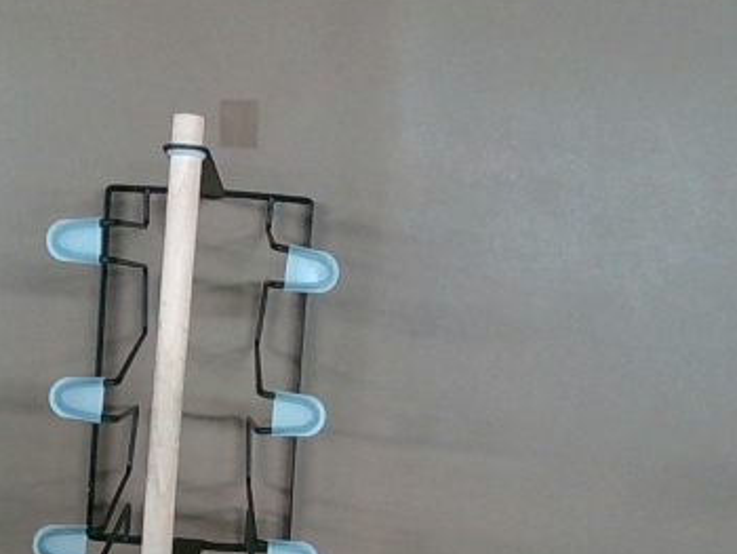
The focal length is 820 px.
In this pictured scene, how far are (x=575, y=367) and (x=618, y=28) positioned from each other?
0.700 feet

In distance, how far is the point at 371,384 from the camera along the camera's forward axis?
1.723 ft

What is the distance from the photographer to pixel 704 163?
0.554 metres

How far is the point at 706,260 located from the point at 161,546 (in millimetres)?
391

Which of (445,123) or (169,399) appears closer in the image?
(169,399)

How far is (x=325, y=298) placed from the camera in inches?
20.56

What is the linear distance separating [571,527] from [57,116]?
0.422 metres

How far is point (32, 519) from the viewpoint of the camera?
1.627ft

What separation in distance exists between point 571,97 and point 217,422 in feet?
0.993

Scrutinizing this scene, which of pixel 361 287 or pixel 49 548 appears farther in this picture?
pixel 361 287

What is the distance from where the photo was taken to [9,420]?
495 millimetres

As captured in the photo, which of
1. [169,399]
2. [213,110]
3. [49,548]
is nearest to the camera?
[169,399]

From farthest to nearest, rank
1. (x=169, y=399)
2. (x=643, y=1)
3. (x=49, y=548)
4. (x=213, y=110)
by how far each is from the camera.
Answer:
(x=643, y=1) → (x=213, y=110) → (x=49, y=548) → (x=169, y=399)

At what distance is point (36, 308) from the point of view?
0.499 meters

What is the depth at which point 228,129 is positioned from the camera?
1.694 ft

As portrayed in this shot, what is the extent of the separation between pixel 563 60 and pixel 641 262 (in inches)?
5.37

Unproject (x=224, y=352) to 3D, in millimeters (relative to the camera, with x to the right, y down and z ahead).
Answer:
(-92, 49, 514)

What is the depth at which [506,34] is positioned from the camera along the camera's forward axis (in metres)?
0.539

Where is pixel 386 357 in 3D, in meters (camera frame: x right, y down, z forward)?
(0.010, 0.052, 0.527)

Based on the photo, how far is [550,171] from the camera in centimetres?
54.1

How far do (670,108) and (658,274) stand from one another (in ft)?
0.342

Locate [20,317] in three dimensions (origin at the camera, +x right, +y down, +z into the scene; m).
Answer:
(-0.222, 0.025, 0.498)

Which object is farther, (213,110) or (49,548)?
(213,110)
